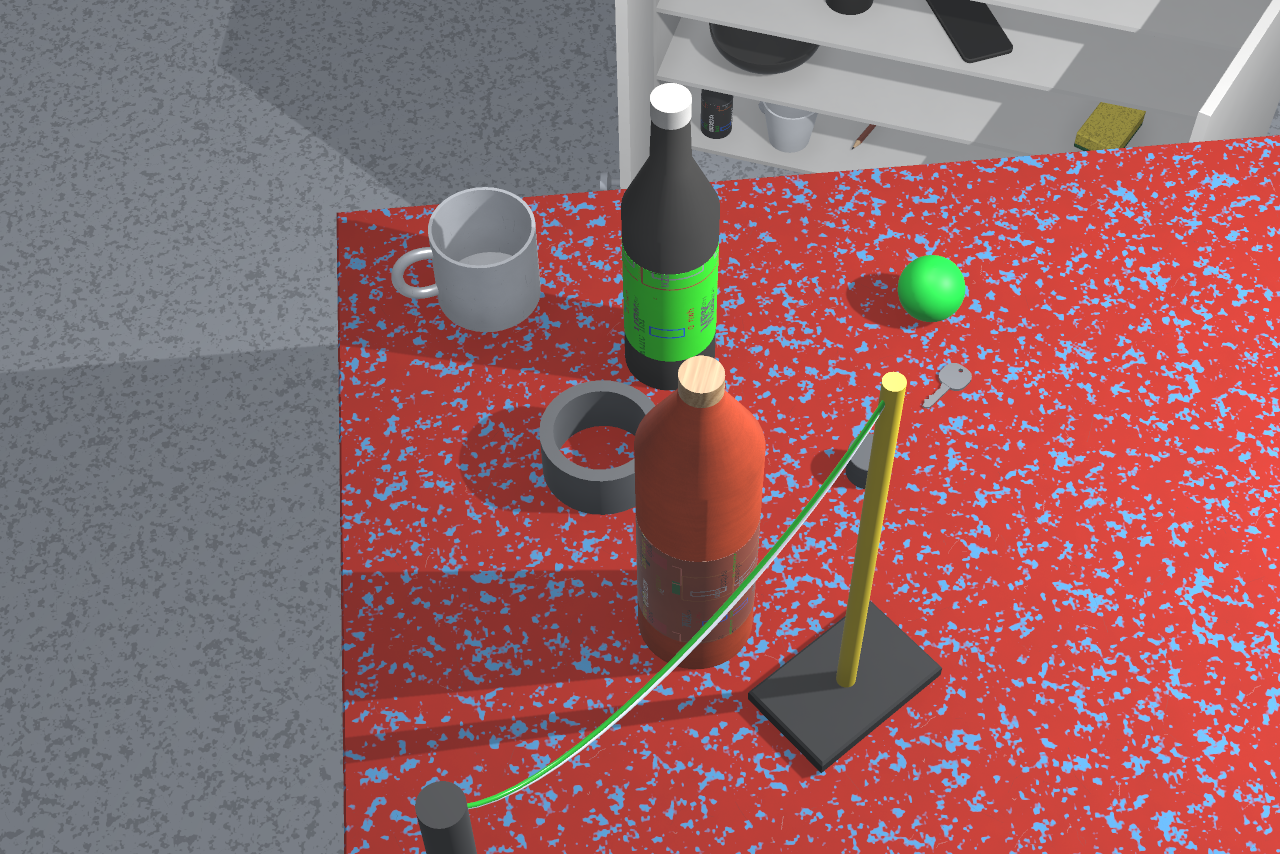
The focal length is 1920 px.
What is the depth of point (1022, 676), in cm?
143.8
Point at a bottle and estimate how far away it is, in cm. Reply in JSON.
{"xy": [669, 249], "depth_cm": 145.0}
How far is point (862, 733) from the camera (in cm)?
139.8
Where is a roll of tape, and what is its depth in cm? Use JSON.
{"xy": [578, 417], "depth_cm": 155.7}
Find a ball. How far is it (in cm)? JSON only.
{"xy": [931, 288], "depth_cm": 159.2}
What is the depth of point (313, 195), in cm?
295.8
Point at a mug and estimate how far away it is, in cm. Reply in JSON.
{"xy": [479, 241], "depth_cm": 166.8}
